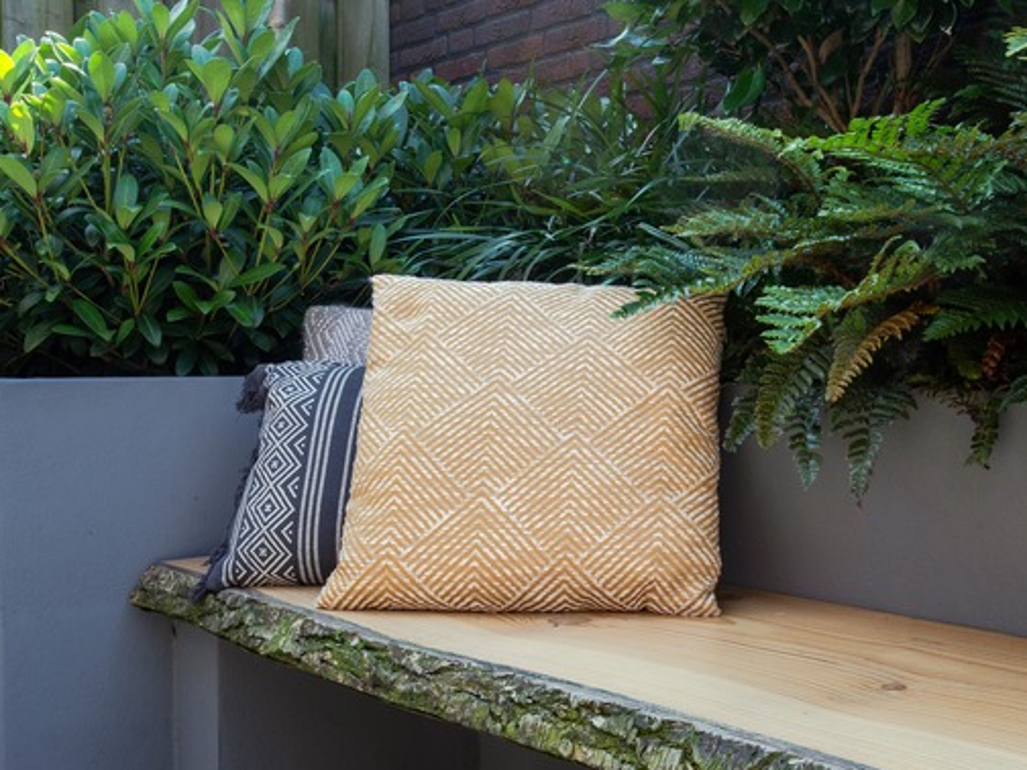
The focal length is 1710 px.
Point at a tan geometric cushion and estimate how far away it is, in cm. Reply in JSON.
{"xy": [532, 455], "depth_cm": 208.4}
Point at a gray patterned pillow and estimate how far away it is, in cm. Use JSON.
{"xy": [294, 479], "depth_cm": 222.2}
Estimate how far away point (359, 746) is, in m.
2.54
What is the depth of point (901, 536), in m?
2.03
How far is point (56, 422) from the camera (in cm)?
232.0
